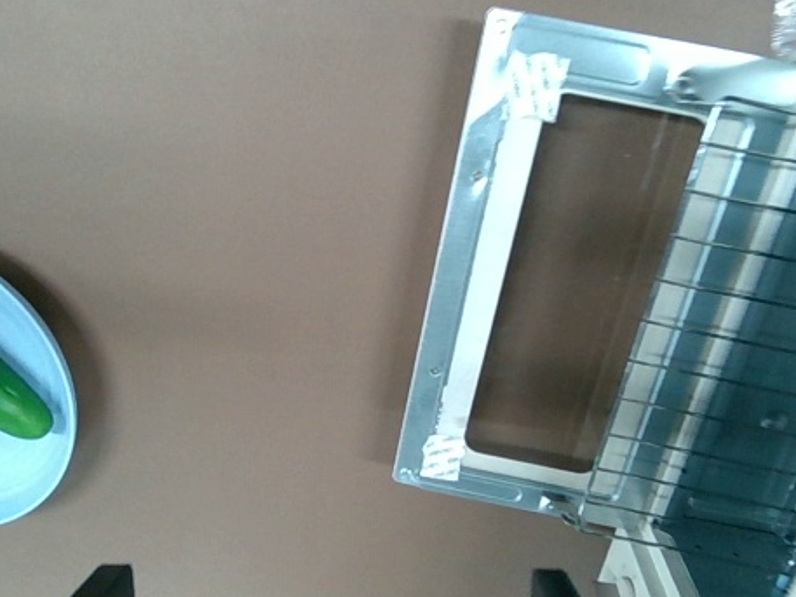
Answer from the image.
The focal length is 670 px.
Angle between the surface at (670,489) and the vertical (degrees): 85
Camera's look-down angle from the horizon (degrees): 72
